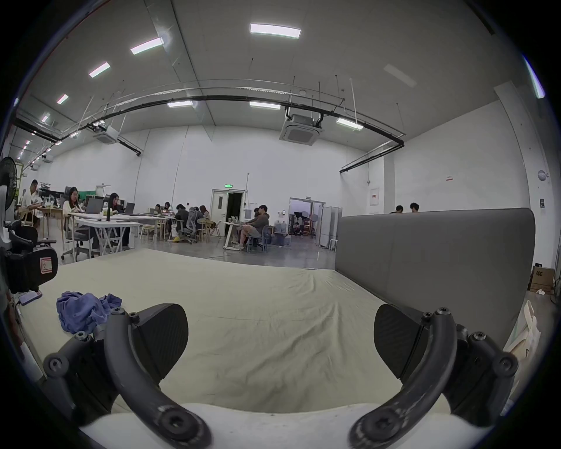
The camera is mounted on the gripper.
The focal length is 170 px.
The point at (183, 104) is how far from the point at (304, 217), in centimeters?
about 755.2 centimeters

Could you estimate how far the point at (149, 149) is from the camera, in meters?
about 6.212 meters

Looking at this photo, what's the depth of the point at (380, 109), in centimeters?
about 432.7 centimeters

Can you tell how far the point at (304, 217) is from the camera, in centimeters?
about 830.7 centimeters

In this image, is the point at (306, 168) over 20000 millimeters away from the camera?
no

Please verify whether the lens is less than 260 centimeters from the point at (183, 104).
no

